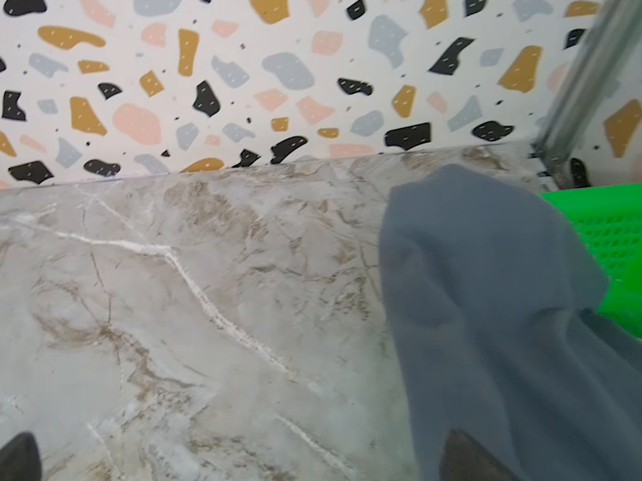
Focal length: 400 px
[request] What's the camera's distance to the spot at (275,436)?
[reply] about 0.321 meters
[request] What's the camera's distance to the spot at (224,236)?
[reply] about 0.431 meters
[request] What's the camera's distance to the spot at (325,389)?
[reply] about 0.344 meters
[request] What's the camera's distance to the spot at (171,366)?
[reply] about 0.347 meters
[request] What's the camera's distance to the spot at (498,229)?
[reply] about 0.304 meters
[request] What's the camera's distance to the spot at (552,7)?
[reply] about 0.434 meters
